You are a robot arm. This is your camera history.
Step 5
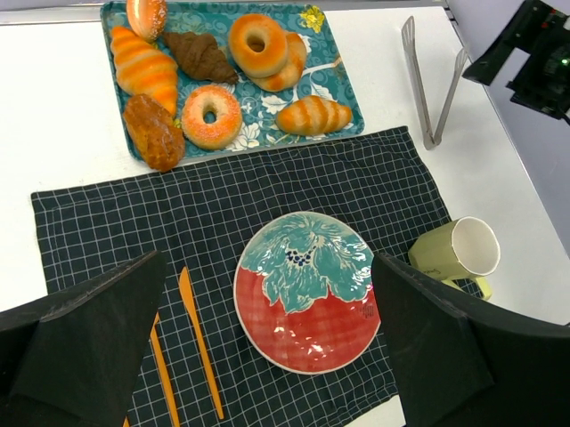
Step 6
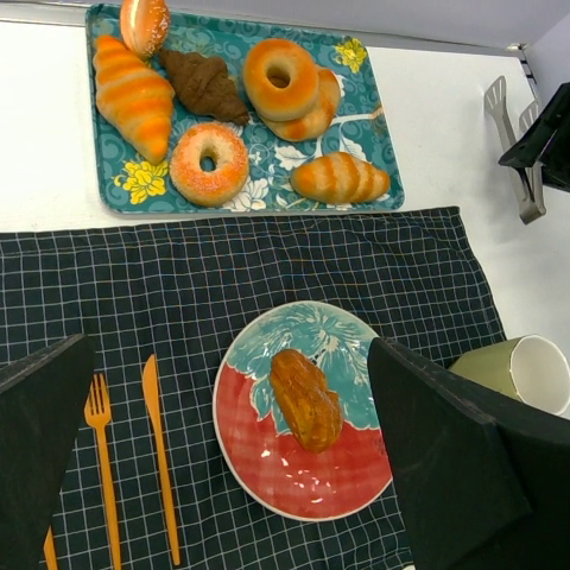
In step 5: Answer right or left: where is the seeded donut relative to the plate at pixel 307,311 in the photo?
left
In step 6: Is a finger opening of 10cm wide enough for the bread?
yes
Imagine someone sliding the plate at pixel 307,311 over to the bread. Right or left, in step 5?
left
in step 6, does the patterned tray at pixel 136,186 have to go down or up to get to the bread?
up
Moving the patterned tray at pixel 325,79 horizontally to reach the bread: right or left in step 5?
left
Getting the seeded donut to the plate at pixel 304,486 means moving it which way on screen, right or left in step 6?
right
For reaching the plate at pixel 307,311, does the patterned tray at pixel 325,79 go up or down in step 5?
down
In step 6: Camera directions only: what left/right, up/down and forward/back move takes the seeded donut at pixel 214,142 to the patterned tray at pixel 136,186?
left 8.3cm; down 5.1cm; back 0.7cm
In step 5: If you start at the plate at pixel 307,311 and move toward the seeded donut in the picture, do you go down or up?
up
